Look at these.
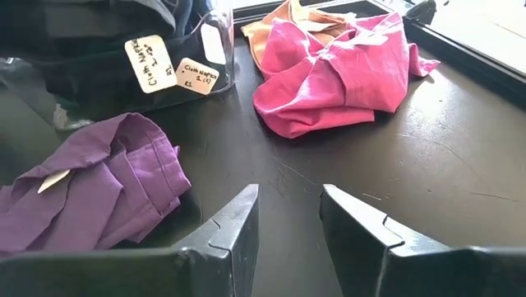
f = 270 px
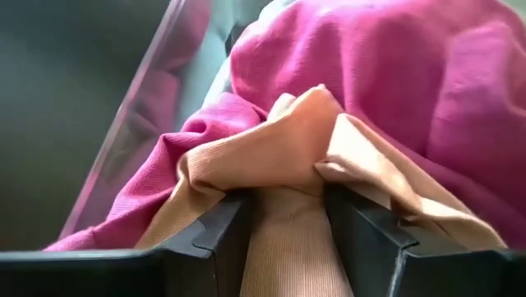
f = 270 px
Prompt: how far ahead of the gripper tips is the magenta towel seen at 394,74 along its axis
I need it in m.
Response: roughly 0.012 m

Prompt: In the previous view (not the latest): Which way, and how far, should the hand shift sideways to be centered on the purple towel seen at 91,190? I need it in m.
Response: left 0.146 m

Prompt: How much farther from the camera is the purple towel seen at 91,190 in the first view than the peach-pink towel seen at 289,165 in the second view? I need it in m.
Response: 0.111 m

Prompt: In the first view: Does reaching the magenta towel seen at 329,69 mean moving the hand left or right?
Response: right

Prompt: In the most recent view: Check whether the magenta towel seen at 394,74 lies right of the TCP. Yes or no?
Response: yes

